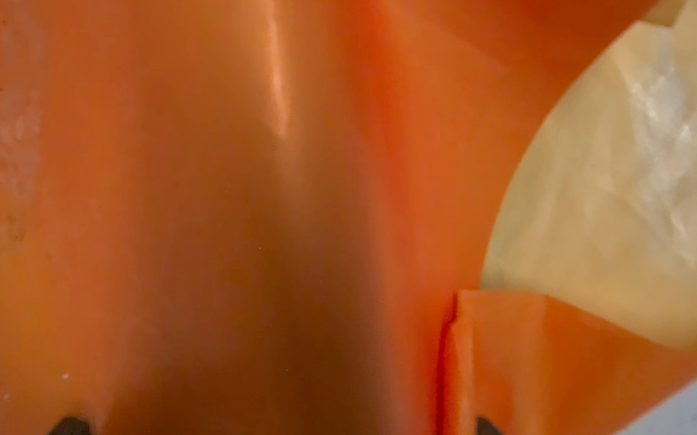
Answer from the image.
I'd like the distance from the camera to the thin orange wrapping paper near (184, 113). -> 0.076 m
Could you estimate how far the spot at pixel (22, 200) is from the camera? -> 0.097 m
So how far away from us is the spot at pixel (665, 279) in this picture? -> 0.117 m
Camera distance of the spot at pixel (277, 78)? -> 0.069 m
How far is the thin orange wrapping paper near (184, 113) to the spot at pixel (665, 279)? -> 0.106 m
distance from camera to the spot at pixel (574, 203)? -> 0.117 m
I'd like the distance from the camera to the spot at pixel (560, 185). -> 0.117 m
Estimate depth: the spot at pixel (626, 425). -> 0.126 m
